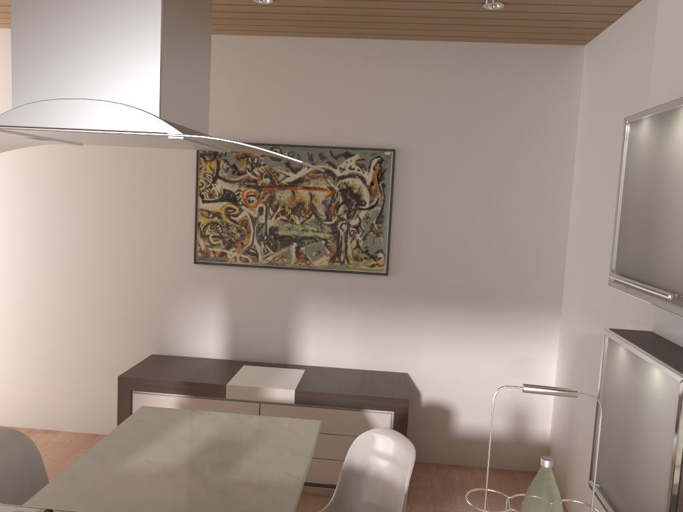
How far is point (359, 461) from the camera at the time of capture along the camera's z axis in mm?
2310

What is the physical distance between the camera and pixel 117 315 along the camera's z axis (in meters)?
3.99

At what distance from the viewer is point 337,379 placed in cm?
363

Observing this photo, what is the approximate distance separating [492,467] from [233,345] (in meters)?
1.89

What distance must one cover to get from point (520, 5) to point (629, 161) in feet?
4.23

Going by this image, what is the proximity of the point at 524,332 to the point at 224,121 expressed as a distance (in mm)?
2350

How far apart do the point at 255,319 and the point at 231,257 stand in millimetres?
441

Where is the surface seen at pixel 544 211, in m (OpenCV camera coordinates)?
(1.27, -0.28, 3.69)

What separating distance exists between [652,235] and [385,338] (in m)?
2.24

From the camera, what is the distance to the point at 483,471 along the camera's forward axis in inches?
150

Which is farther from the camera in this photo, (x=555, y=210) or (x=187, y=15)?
(x=555, y=210)

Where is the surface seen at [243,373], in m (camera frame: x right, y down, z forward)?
(-0.60, 0.72, 3.63)

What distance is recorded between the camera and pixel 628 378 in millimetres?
1909

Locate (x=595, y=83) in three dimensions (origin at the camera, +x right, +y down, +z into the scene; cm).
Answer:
(144, -98, 335)

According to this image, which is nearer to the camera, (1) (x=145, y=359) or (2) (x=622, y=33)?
(2) (x=622, y=33)

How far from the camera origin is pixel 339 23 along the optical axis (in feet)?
11.0

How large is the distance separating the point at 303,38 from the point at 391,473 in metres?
2.70

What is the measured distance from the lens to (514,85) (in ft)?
11.9

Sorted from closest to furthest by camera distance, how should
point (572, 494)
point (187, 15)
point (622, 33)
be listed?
point (187, 15) → point (622, 33) → point (572, 494)

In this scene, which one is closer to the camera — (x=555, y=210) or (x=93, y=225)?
(x=555, y=210)

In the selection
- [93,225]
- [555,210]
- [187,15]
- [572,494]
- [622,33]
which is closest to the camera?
[187,15]

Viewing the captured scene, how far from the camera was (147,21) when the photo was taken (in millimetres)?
924

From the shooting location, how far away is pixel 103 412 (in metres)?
4.07
